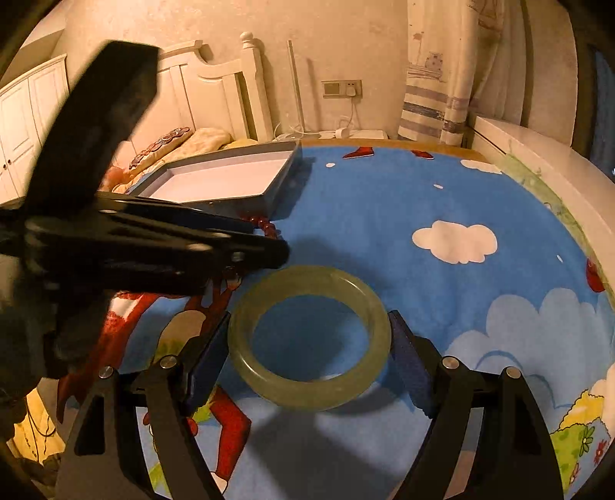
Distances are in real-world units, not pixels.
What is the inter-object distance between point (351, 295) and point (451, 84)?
21.55 inches

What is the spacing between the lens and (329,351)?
0.445 ft

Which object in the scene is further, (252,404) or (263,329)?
(263,329)

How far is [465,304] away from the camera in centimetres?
14.0

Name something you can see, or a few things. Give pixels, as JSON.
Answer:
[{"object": "bangle", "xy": [307, 334]}]

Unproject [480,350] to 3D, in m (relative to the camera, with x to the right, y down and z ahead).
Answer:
(0.110, 0.061, 0.113)

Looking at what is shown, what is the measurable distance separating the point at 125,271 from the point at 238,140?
121.7 cm

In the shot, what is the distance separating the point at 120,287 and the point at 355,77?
1.101 metres

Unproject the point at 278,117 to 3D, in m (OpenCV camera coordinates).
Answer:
(-0.148, -0.661, 1.009)

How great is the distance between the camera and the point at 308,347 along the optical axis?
0.140 m

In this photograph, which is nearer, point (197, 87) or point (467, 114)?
point (467, 114)

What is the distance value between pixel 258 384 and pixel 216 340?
0.081 ft

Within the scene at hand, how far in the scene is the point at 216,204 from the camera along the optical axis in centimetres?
23.5

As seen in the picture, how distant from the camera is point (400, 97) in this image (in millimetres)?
813

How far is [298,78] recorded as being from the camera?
2.792 feet

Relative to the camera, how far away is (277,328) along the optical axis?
152 mm

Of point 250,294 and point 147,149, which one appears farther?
point 147,149

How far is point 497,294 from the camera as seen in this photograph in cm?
13.8
